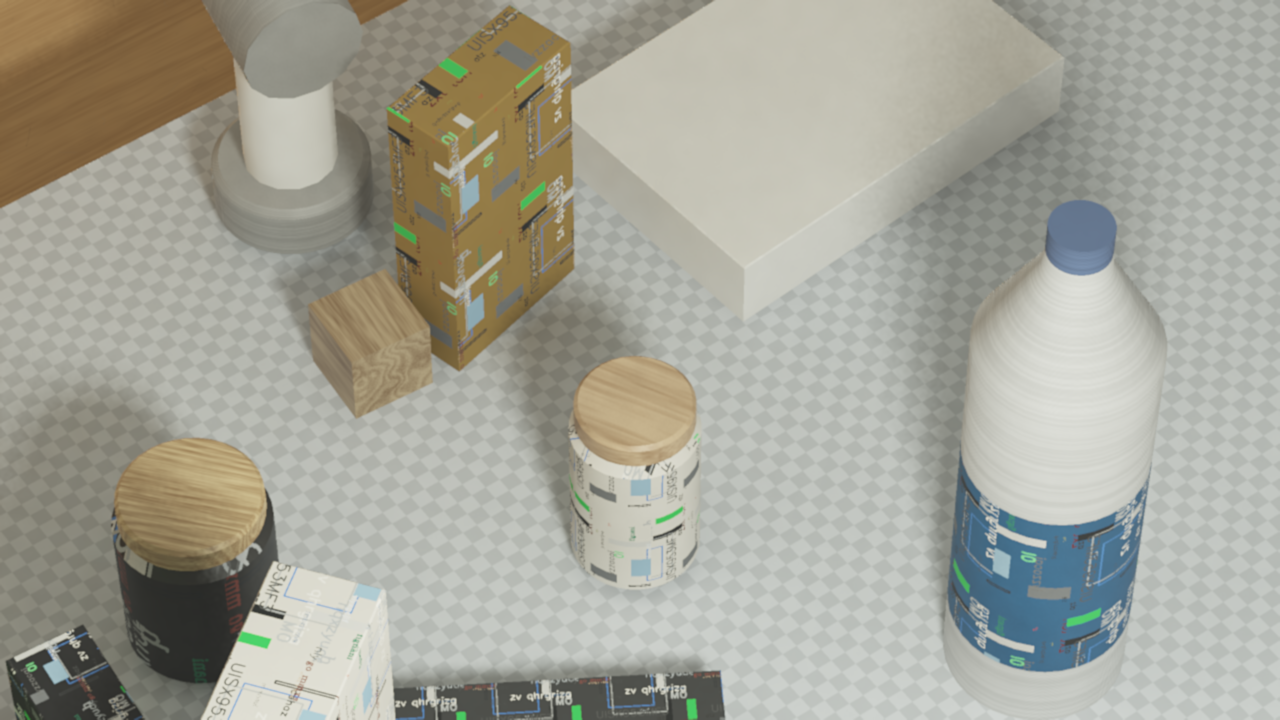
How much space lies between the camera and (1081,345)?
195.3 centimetres

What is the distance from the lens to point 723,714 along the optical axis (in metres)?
2.101

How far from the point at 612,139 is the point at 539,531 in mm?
230

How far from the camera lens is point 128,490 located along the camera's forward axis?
6.894 feet

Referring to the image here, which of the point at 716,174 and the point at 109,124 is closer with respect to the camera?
the point at 716,174

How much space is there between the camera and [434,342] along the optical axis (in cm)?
228.0

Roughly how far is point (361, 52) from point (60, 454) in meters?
0.311

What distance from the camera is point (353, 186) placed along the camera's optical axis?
91.30 inches

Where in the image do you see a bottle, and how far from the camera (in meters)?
(1053, 475), 1.999 meters

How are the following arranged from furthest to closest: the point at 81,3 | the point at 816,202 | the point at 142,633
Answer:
1. the point at 81,3
2. the point at 816,202
3. the point at 142,633

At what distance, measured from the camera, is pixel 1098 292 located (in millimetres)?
1945

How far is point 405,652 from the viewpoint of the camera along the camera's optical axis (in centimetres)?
217.2

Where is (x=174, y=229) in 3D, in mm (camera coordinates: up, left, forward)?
(68, 244, 2344)

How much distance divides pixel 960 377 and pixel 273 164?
370mm

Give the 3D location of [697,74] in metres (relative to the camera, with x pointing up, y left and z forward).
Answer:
(0.151, -0.030, 2.356)

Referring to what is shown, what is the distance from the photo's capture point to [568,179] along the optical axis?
2.268 m

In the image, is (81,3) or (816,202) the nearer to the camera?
(816,202)

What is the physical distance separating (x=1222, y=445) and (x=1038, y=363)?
12.53 inches
